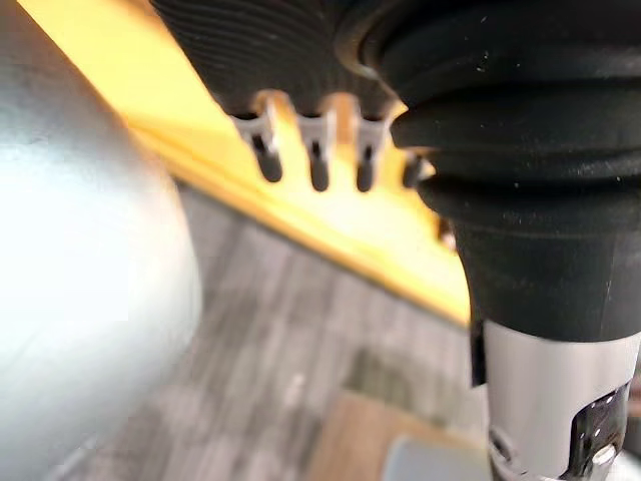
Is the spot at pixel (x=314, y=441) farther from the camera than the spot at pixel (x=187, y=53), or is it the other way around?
Comparing the spot at pixel (x=314, y=441) with the spot at pixel (x=187, y=53), the object at greater depth is the spot at pixel (x=314, y=441).
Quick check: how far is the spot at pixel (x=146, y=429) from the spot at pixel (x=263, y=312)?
Measured in 3D, the distance from the spot at pixel (x=146, y=429) to the spot at pixel (x=263, y=312) is 24.1 centimeters.
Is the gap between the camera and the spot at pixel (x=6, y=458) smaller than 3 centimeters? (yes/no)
no
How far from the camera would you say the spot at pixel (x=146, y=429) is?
The camera sees the spot at pixel (x=146, y=429) at a depth of 45.0 centimeters.
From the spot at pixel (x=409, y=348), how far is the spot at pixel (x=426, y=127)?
The spot at pixel (x=409, y=348) and the spot at pixel (x=426, y=127) are 74.6 centimeters apart.
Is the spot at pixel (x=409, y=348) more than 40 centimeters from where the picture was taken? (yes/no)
yes
